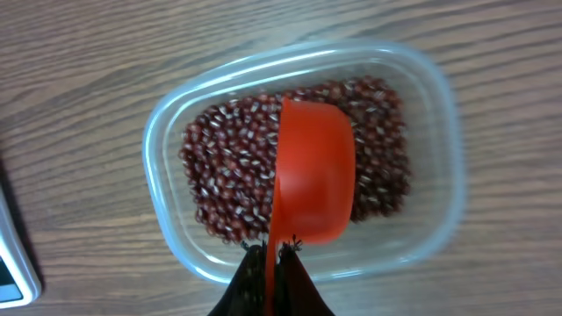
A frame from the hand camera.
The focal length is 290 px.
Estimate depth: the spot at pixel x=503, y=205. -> 204 mm
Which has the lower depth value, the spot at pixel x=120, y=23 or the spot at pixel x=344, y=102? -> the spot at pixel x=344, y=102
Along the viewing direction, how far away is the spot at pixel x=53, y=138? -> 237 mm
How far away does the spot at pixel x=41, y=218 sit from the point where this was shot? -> 250 mm
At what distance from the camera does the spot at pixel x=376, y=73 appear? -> 200 mm
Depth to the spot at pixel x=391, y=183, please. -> 176 mm
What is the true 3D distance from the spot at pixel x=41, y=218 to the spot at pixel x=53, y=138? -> 74 mm
